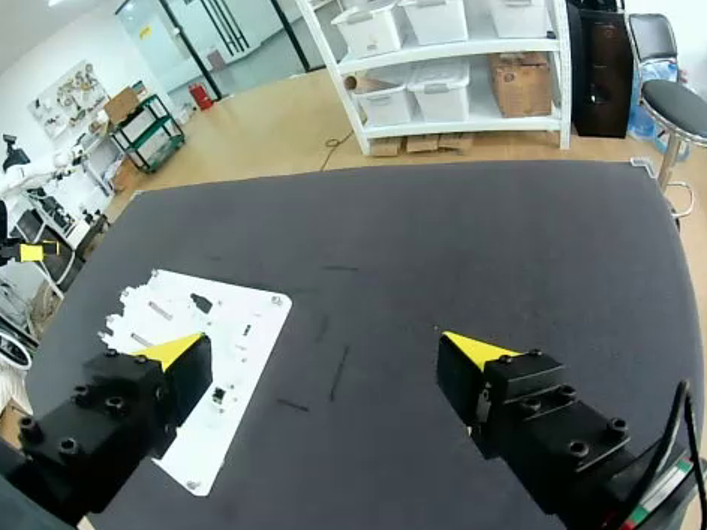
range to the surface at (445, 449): 22.2 centimetres
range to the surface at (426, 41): 105.6 centimetres
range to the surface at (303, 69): 276.7 centimetres
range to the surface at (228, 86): 303.3 centimetres
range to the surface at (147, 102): 245.9 centimetres
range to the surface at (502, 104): 117.6 centimetres
